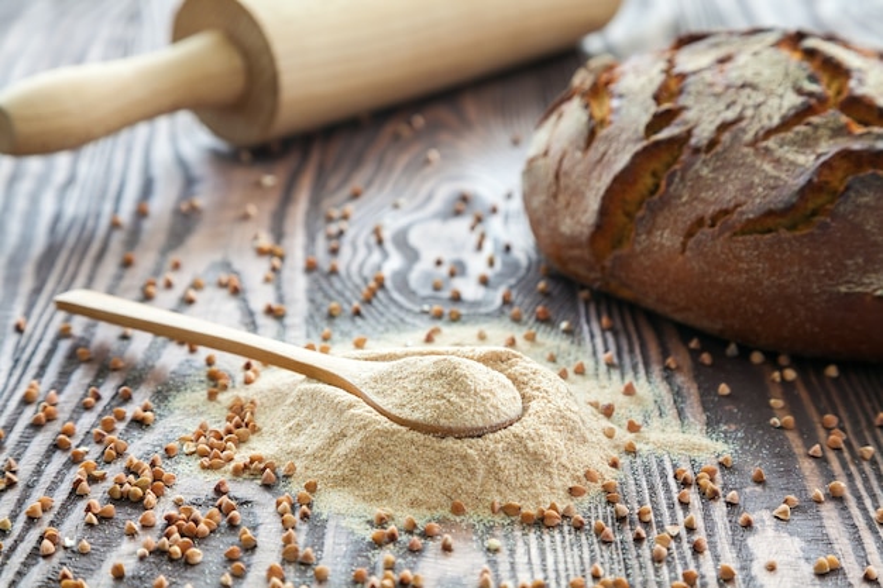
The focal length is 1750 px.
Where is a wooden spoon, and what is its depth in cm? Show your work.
Location: (335, 371)
Edge pixels: (55, 299), (521, 413)
Apparent size = sqrt((521 - 55)^2 + (413 - 299)^2) = 480 px
Real size ≈ 14.2 cm
Distance from the camera = focal length * real size / apparent size = 1750 * 14.2 / 480 = 51.8 cm
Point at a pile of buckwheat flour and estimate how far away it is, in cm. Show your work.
Location: (426, 460)
Edge pixels: (251, 437), (621, 446)
Apparent size = sqrt((621 - 251)^2 + (446 - 437)^2) = 370 px
Real size ≈ 10.5 cm
Distance from the camera = focal length * real size / apparent size = 1750 * 10.5 / 370 = 49.7 cm
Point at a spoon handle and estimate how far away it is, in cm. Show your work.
Location: (208, 334)
Edge pixels: (58, 295), (371, 402)
Apparent size = sqrt((371 - 58)^2 + (402 - 295)^2) = 331 px
Real size ≈ 10.5 cm
Distance from the camera = focal length * real size / apparent size = 1750 * 10.5 / 331 = 55.5 cm
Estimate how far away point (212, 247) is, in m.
0.644
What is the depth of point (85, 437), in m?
0.529
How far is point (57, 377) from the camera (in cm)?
56.2
